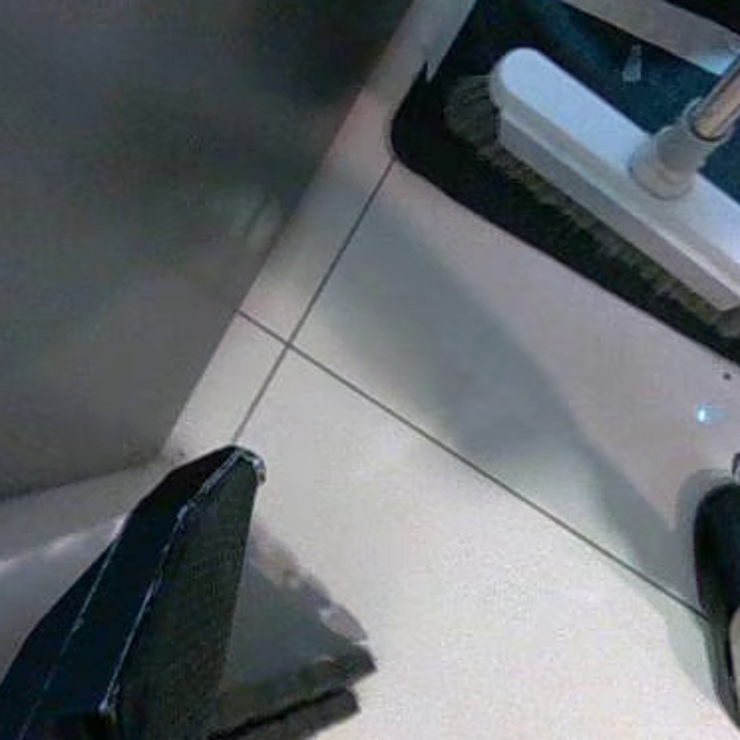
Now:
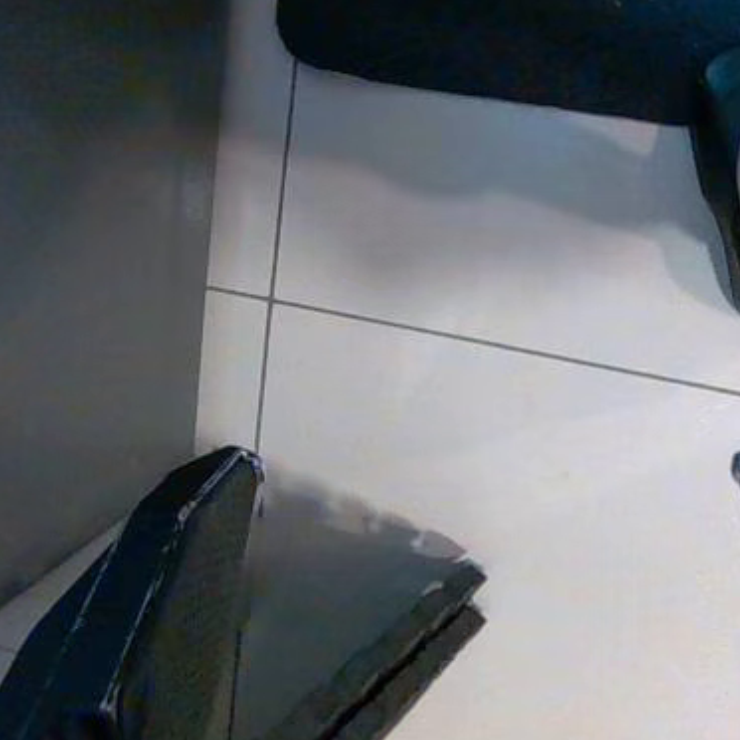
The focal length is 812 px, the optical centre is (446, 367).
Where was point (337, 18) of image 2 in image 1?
[444, 139]
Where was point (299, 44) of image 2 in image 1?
[401, 144]
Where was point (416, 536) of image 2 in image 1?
[327, 606]
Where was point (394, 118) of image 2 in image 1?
[458, 238]
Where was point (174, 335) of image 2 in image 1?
[191, 341]
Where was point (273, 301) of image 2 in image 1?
[289, 346]
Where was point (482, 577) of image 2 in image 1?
[372, 668]
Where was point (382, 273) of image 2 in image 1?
[394, 361]
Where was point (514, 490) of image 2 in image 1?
[431, 598]
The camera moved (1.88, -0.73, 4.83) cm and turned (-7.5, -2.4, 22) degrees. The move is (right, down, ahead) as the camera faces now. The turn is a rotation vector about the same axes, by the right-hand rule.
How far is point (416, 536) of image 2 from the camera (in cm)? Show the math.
Match in image 1: (327, 606)
Lens distortion: small
Without the rotation = (327, 606) rotated by (7.5, 2.4, -22) degrees = (439, 516)
Shift in x = 439 - 416 = 23 px
Pixels from centre = 439 - 446 = -7 px
Depth = (focal length * move right - pixels from centre * move ahead) / shift = (812 * 1.88 - (-7) * 4.83) / 23 = (1526.56 - (-33.81)) / 23 = 1560.37 / 23 = 67.8 cm
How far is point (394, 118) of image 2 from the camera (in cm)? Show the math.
Match in image 1: (458, 238)
Lens distortion: small
Without the rotation = (458, 238) rotated by (7.5, 2.4, -22) degrees = (421, 127)
Shift in x = 421 - 394 = 27 px
Pixels from centre = 421 - 446 = -25 px
Depth = (focal length * move right - pixels from centre * move ahead) / shift = (812 * 1.88 - (-25) * 4.83) / 27 = (1526.56 - (-120.75)) / 27 = 1647.31 / 27 = 61.0 cm
